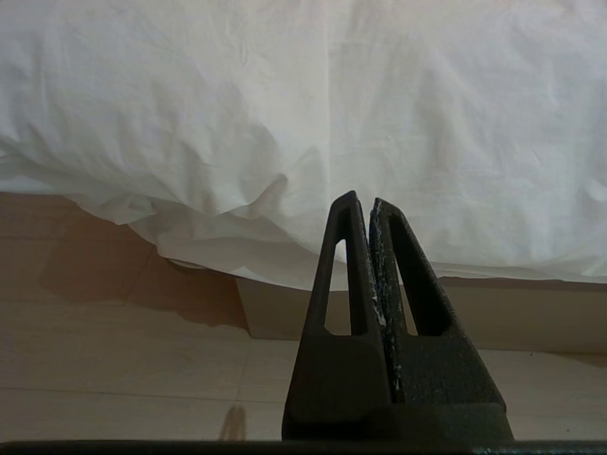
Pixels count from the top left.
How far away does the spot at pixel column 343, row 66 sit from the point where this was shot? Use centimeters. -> About 38.5 cm.
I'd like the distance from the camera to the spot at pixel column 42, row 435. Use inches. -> 28.3 in from the camera.
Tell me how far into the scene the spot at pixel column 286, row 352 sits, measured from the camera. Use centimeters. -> It's 80.2 cm away.
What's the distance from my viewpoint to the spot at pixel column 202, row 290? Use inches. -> The camera is 36.5 in from the spot at pixel column 202, row 290.
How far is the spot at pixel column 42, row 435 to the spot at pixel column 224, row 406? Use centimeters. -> ~29.8 cm
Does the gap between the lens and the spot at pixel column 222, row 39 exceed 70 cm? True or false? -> false
